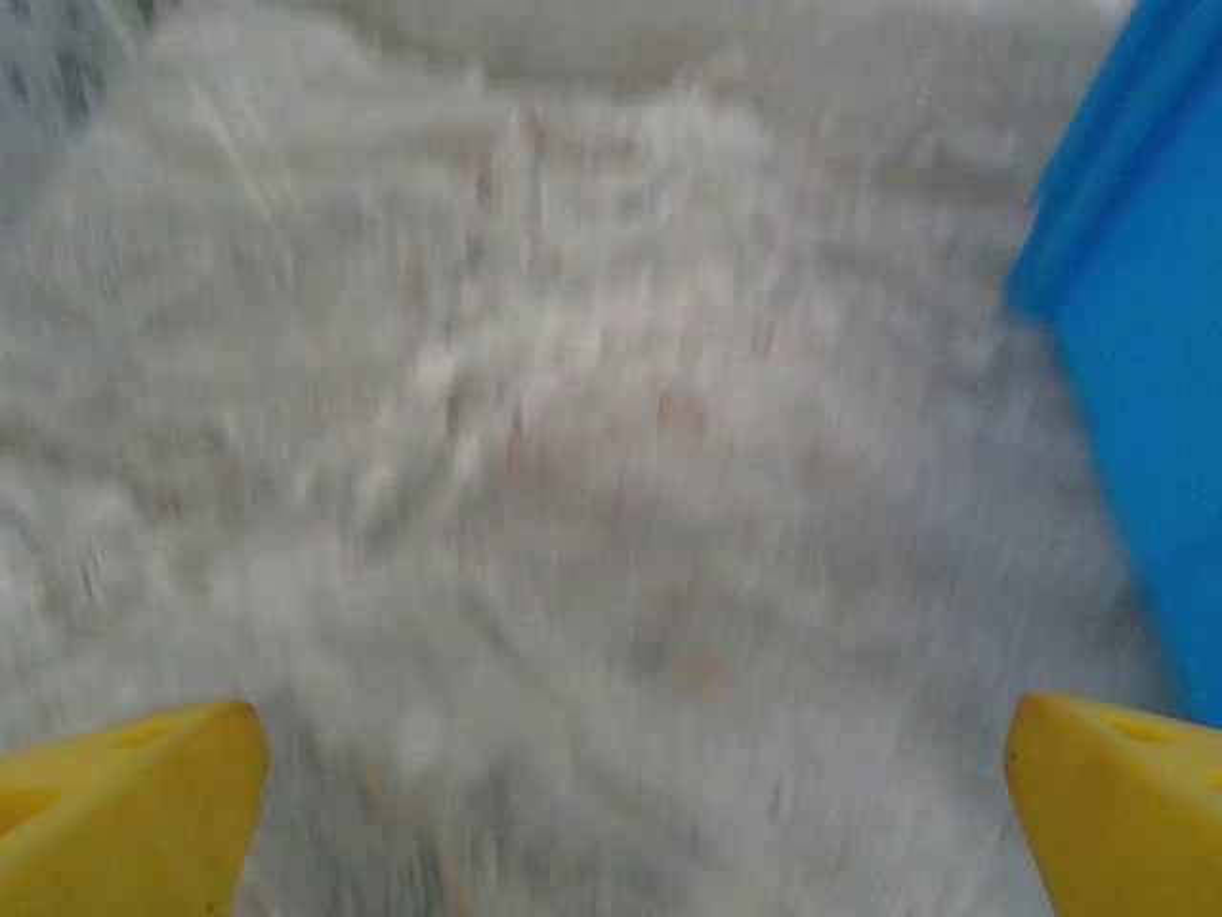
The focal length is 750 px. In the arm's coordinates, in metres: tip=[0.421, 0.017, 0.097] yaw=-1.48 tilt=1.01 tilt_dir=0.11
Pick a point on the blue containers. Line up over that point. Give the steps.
Blue containers: at (1146, 363)
Going straight down, the gripper lands at: (639, 821)
Error right in the picture ~ 0.117 m
Error up in the picture ~ 0.090 m
Picture right, in the arm's axes = (cos(yaw), sin(yaw)) = (cos(-1.48), sin(-1.48)) = (0.091, -0.996)
Picture up, in the arm's axes = (-sin(yaw), cos(yaw)) = (0.996, 0.091)
Move = error right * picture right + error up * picture up = 0.117 * (0.091, -0.996) + 0.090 * (0.996, 0.091) = (0.100, -0.108) m
Goal = tip + move = (0.421, 0.017) + (0.100, -0.108) = (0.521, -0.091) m
Length of the move = sqrt(0.100**2 + (-0.108)**2) = 0.147 m
Lined up before moving (within 0.02 m)? 0.147 >= 0.02, so no
